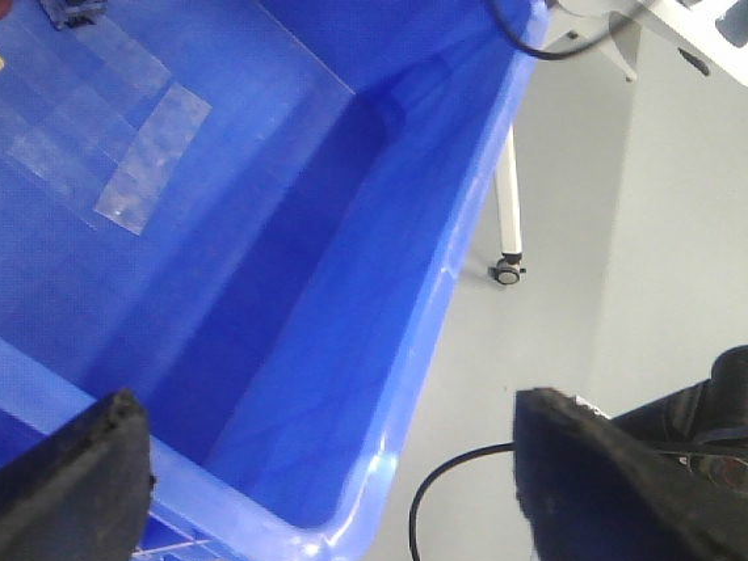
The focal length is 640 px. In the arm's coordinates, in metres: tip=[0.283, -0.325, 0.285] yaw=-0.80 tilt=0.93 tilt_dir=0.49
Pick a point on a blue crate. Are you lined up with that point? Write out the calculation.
Blue crate: at (204, 206)
Going straight down, the gripper lands at: (219, 534)
Error right in the image ≈ 0.011 m (as if seen from straight overhead; perspective puts the point's pixel left of the landing spot)
Error up in the image ≈ 0.235 m
Image right, in the arm's axes = (cos(yaw), sin(yaw)) = (cos(-0.80), sin(-0.80)) = (0.697, -0.717)
Image up, in the arm's axes = (-sin(yaw), cos(yaw)) = (0.717, 0.697)
Move = error right · image right + error up · image up = 0.011 · (0.697, -0.717) + 0.235 · (0.717, 0.697) = (0.176, 0.156) m
Goal = tip + move = (0.283, -0.325) + (0.176, 0.156) = (0.459, -0.169) m
Length of the move = √(0.176² + 0.156²) = 0.235 m
Lined up (within 0.02 m)? 0.235 ≥ 0.02, so no
